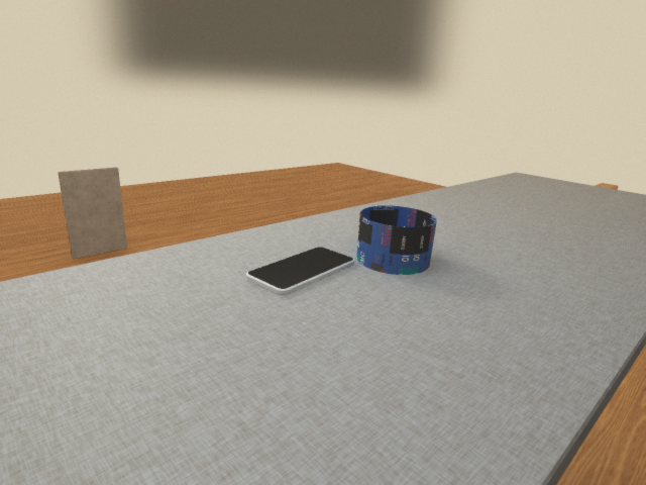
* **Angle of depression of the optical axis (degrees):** 20
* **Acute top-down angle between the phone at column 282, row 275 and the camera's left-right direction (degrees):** 49
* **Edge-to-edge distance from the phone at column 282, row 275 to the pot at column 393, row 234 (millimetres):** 9
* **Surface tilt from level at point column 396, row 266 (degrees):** 89
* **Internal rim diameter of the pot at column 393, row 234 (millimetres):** 105
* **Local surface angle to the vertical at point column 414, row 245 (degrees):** 1
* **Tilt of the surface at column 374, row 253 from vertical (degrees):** 1
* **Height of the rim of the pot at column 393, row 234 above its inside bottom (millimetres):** 60
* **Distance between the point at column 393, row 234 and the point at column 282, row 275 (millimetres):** 154
